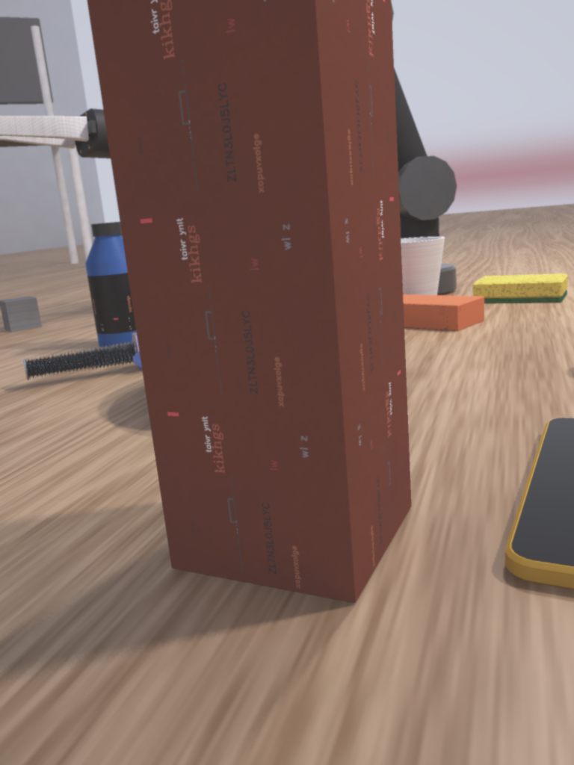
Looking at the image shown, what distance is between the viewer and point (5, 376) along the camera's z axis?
591mm

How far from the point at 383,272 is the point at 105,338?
512 mm

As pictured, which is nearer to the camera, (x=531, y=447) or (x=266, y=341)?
(x=266, y=341)

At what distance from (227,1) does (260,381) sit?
0.346ft

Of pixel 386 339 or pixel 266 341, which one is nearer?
pixel 266 341

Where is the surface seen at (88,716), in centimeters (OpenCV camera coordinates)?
(-5.2, 8.8, 17.0)

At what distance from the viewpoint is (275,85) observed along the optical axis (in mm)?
172

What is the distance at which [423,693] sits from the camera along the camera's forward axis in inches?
6.58

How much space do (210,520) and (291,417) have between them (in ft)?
0.174

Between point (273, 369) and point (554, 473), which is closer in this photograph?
point (273, 369)

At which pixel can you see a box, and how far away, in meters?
[442,311], 0.614 meters

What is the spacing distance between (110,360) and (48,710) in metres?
0.405

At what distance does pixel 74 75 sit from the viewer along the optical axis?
208.12 inches

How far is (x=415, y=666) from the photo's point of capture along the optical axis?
0.582 feet

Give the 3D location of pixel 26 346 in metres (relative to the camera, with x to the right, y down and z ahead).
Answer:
(-0.299, -0.042, 0.738)

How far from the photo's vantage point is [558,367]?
18.03 inches

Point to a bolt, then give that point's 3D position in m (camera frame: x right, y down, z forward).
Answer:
(83, 359), at (-0.173, -0.019, 0.545)

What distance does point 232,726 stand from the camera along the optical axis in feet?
0.532

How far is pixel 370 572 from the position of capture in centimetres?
22.0
